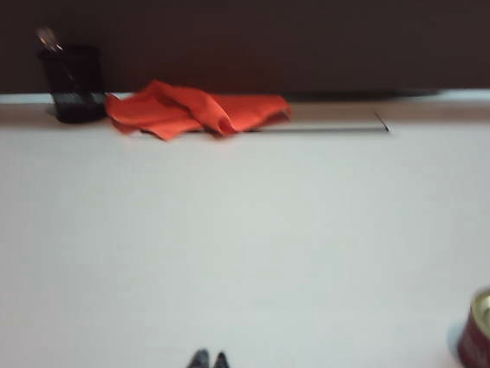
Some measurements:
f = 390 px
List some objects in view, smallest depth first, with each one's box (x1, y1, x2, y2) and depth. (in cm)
black pen cup: [38, 45, 106, 123], 60.2 cm
red cloth: [106, 81, 290, 141], 64.5 cm

